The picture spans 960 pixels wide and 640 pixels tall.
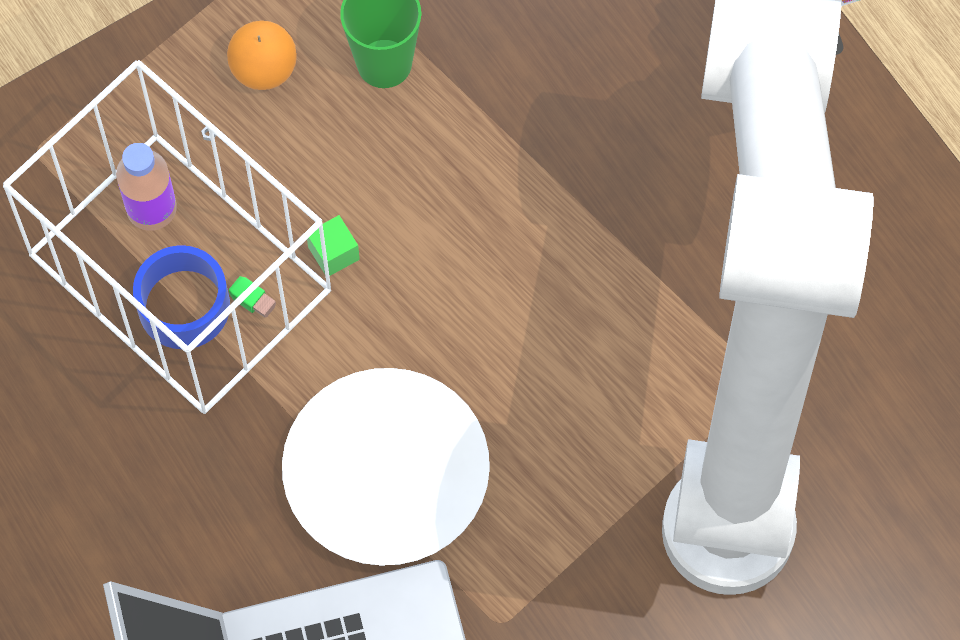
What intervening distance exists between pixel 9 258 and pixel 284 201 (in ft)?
1.057

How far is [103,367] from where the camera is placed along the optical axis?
2.903m

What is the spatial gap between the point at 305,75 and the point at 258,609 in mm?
570

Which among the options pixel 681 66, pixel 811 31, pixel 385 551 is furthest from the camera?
pixel 681 66

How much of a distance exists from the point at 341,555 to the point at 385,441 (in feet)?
0.420

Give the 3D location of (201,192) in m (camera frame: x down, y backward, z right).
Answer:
(-0.129, -2.970, -0.281)

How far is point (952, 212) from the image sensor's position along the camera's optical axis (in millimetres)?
2961

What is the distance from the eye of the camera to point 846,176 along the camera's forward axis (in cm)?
297.6

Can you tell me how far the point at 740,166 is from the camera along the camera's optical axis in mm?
2353

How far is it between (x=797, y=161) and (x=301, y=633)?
2.528 feet

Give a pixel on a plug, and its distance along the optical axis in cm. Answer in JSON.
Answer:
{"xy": [255, 299], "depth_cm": 290.9}

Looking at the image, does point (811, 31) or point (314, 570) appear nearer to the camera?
point (811, 31)

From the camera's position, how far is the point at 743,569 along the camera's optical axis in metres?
2.791

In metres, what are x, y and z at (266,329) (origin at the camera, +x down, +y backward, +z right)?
(0.009, -2.917, -0.212)

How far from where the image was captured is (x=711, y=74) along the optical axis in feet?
8.076

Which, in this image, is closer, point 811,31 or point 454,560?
point 811,31

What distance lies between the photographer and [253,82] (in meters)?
2.971

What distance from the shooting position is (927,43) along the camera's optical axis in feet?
12.957
